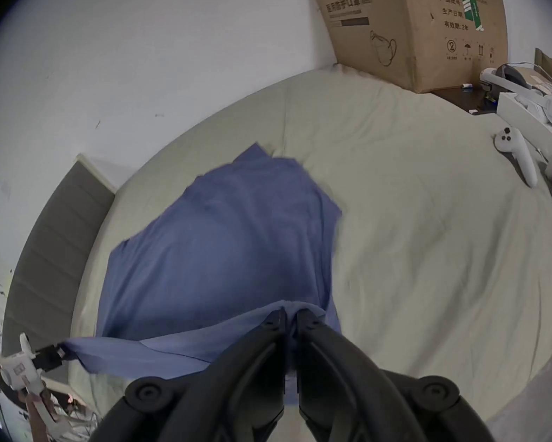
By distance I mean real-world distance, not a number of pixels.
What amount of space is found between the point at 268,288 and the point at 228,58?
0.964 m

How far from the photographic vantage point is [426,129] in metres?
0.287

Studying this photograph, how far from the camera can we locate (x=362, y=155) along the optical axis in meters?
0.306

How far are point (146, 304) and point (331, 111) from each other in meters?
0.594

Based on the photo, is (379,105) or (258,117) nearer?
(379,105)

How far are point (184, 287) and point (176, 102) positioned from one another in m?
0.924

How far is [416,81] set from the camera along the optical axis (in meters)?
0.358

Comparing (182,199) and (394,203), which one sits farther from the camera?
(182,199)

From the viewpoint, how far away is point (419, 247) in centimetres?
18.8

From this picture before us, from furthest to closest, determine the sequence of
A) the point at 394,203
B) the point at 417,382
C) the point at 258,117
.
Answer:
the point at 258,117
the point at 394,203
the point at 417,382

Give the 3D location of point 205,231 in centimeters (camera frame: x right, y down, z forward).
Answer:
(-13.0, 1.8, 35.4)

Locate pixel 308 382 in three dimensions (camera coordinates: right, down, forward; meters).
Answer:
(0.014, 0.074, 0.071)

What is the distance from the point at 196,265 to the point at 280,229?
0.157 m

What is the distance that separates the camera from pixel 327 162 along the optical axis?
328 millimetres

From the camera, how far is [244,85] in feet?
2.663

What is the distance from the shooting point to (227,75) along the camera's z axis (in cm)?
75.9

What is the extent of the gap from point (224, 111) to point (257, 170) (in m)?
0.664

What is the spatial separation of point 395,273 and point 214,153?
1.760 ft

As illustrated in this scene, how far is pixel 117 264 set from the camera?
464 mm

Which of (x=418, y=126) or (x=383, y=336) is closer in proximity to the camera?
(x=383, y=336)

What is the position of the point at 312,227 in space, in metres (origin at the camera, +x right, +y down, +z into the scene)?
(0.049, 0.008, 0.264)

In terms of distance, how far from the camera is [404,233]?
0.206m

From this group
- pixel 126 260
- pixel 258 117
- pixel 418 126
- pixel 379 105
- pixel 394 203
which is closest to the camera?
pixel 394 203
